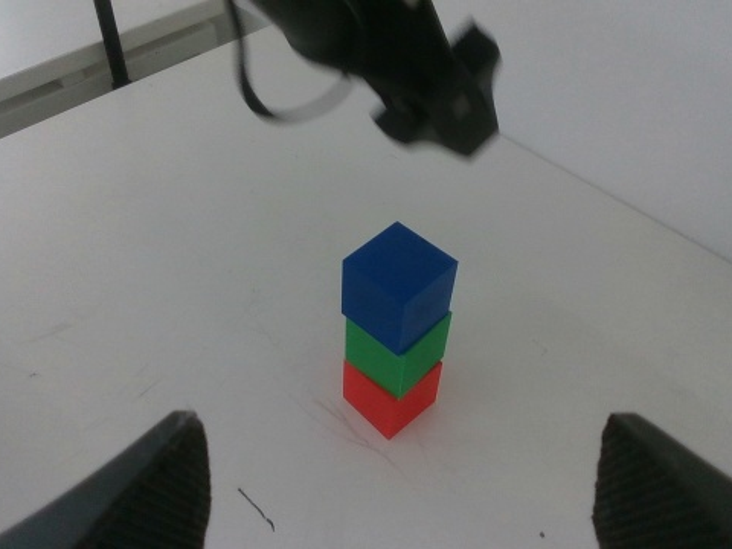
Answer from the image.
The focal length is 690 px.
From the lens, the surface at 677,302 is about 23.6 inches away.
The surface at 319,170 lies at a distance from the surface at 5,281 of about 11.8 inches.
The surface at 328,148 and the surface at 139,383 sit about 12.5 inches from each other.
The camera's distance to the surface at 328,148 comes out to 28.3 inches.
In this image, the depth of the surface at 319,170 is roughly 27.4 inches.
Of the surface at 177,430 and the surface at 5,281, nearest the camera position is the surface at 177,430.
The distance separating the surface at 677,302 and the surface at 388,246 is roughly 12.6 inches.
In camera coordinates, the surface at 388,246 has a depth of 16.4 inches.
